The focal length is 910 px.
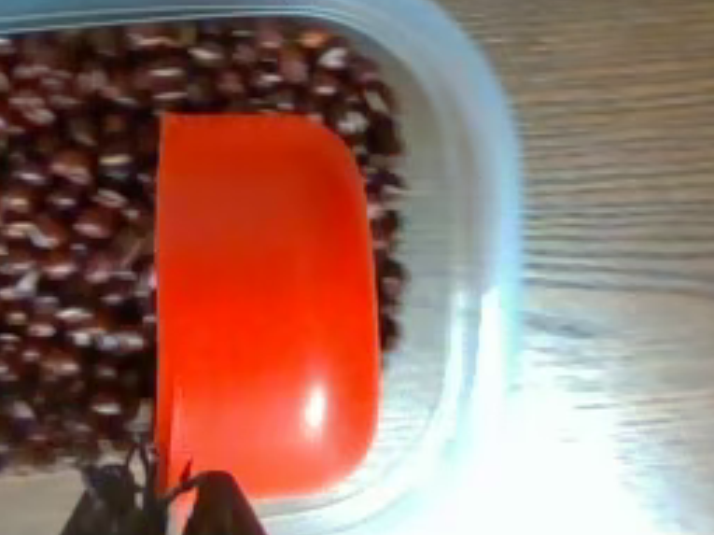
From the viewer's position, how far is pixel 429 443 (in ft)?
0.591

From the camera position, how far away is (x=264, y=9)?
0.141 meters

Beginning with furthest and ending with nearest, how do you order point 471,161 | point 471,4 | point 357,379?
1. point 471,4
2. point 471,161
3. point 357,379

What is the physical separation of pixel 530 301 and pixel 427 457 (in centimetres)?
8.5

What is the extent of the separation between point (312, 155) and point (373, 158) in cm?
5.6

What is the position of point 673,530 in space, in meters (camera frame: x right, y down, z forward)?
(0.089, 0.075, 0.292)

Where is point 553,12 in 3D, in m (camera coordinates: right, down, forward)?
(0.046, -0.062, 0.227)

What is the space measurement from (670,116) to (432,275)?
0.324 feet

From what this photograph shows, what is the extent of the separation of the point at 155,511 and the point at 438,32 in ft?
0.301

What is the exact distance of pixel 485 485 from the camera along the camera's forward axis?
273 millimetres

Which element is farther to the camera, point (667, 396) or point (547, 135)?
point (667, 396)

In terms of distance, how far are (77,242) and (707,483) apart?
0.670 ft

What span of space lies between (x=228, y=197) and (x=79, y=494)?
0.099 m

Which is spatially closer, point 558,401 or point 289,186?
point 289,186

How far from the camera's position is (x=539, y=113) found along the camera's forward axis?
0.773ft

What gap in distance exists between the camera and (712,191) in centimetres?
25.5

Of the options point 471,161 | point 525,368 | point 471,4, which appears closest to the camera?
point 471,161

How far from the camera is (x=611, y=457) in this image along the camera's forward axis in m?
0.279

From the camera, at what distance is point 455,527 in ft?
0.904

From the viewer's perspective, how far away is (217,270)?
11.5 centimetres

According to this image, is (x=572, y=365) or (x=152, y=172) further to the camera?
(x=572, y=365)

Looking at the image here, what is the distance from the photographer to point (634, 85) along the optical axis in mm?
239

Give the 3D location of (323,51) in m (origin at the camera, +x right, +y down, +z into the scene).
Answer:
(-0.007, -0.041, 0.171)
